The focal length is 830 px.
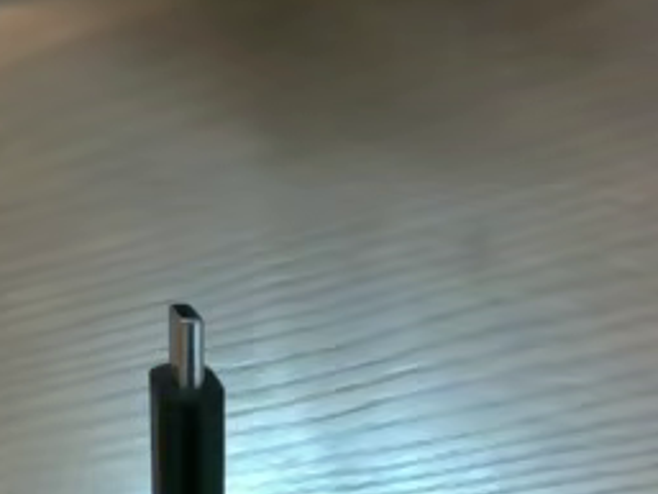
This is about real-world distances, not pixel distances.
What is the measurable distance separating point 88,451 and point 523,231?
0.351ft

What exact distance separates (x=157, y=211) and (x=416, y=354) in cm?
6.3

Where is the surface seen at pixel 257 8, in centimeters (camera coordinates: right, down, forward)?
(-1.5, -4.8, 17.2)

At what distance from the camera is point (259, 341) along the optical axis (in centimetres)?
18.2

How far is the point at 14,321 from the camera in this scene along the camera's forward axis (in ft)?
0.596

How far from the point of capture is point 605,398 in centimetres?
18.3

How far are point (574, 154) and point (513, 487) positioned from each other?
2.78 inches

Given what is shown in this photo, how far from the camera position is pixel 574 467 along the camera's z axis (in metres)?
0.185

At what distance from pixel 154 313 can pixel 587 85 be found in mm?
98

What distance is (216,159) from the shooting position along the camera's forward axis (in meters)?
0.176

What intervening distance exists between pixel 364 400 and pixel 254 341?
2.7cm

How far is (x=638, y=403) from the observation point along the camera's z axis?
0.183 m

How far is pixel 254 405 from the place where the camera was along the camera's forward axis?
184 millimetres

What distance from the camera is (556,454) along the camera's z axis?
0.185 metres

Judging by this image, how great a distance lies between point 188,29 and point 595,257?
0.094 m

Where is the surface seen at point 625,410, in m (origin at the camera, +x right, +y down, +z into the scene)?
(0.060, 0.034, 0.184)

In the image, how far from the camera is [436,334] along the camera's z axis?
7.14 inches

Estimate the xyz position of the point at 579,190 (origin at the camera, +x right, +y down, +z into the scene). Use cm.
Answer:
(4.8, -1.1, 17.7)
